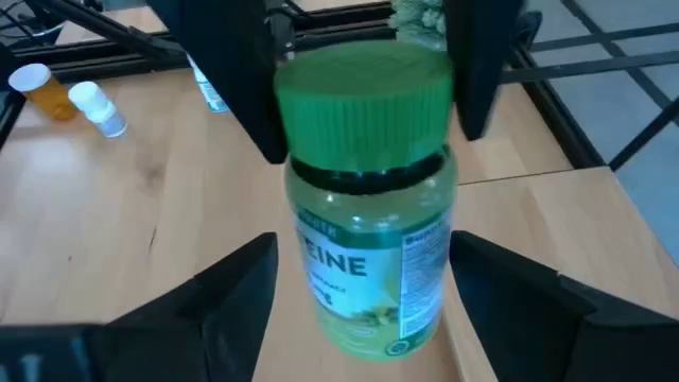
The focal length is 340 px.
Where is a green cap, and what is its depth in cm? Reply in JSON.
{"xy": [366, 111], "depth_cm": 6.7}
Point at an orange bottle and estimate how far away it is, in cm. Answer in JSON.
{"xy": [38, 90], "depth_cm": 43.3}
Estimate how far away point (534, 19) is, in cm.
47.9
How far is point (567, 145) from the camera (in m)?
0.396
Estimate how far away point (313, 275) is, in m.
0.100
